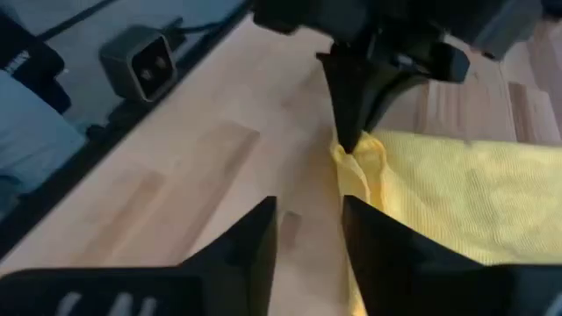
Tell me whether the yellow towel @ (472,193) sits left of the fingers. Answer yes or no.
No

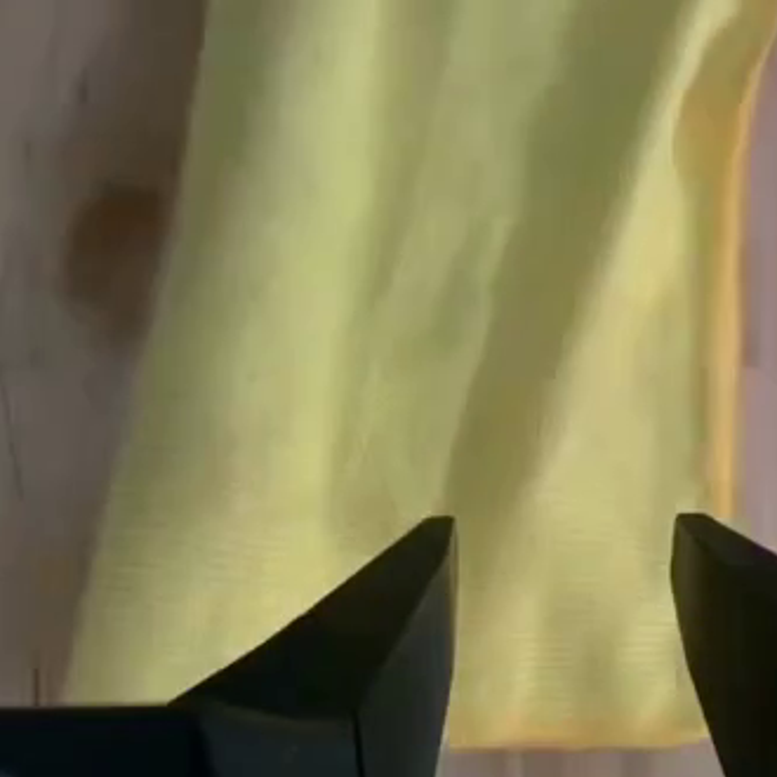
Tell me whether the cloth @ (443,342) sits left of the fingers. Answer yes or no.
Yes

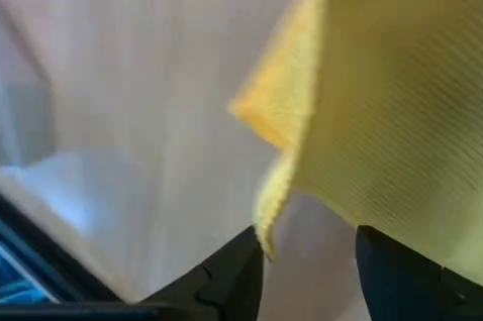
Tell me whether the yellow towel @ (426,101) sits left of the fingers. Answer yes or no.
No

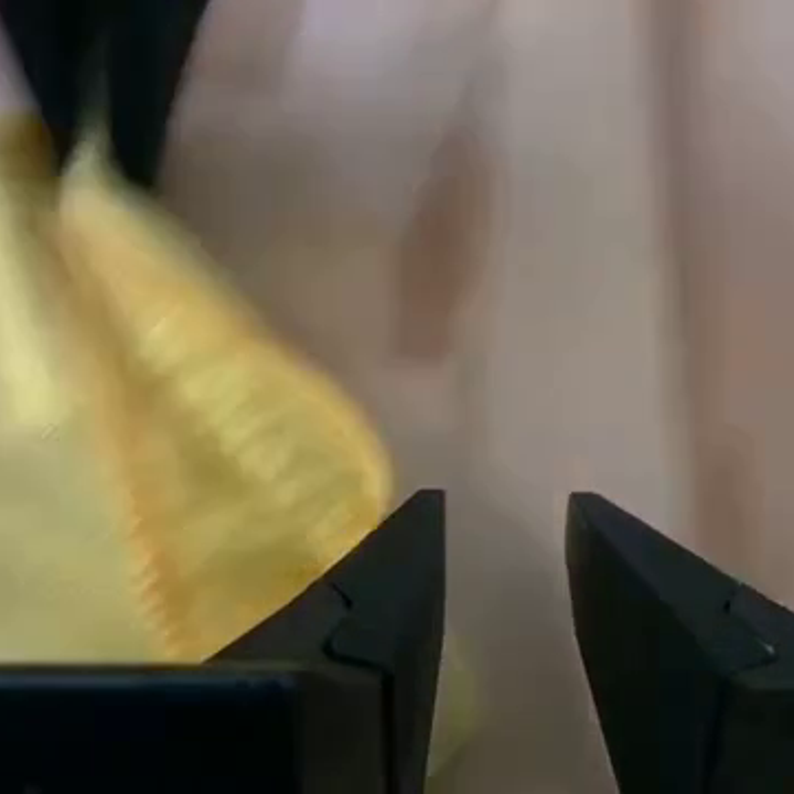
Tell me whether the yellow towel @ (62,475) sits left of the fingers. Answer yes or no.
Yes

